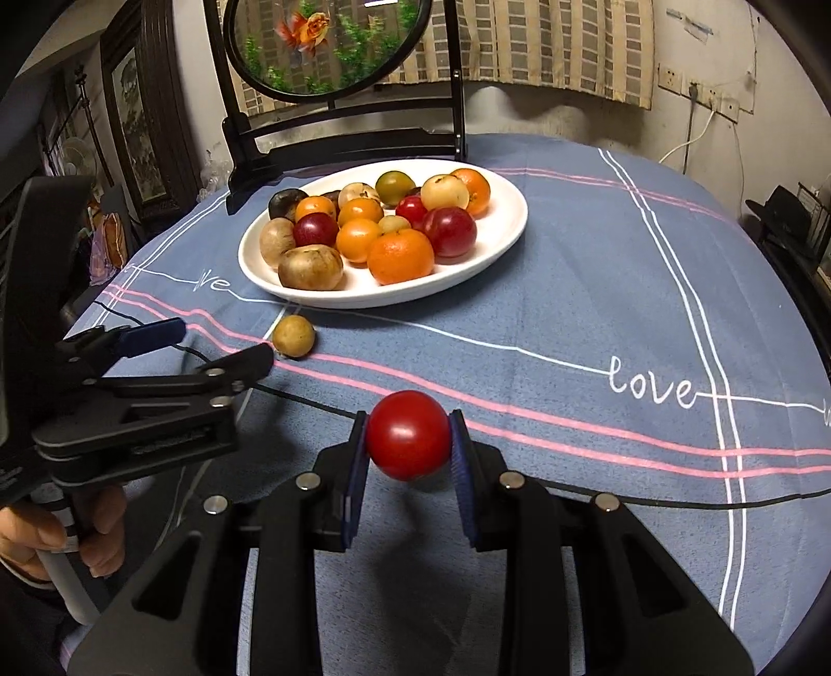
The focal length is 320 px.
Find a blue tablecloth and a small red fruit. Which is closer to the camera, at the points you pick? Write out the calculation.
Blue tablecloth: at (598, 291), depth: about 20.0 cm
Small red fruit: at (408, 434), depth: about 10.2 cm
Depths: 10.2 < 20.0
Answer: small red fruit
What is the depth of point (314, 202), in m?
0.262
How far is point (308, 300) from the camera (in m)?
0.188
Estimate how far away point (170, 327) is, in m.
0.174
